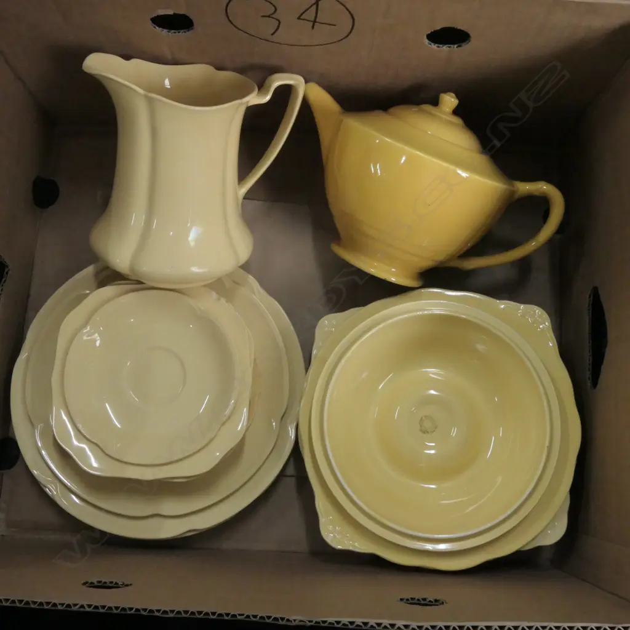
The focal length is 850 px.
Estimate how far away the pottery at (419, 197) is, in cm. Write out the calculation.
Edges: (325, 194), (562, 194)
True size: about 20.8 cm
Size in pixels = 562 - 325 = 237 px
Depth = focal length * true size / size in pixels = 850 * 20.8 / 237 = 74.6 cm
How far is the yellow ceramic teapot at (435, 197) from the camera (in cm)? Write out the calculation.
Edges: (325, 193), (561, 193)
True size: about 20.7 cm
Size in pixels = 561 - 325 = 236 px
Depth = focal length * true size / size in pixels = 850 * 20.7 / 236 = 74.6 cm
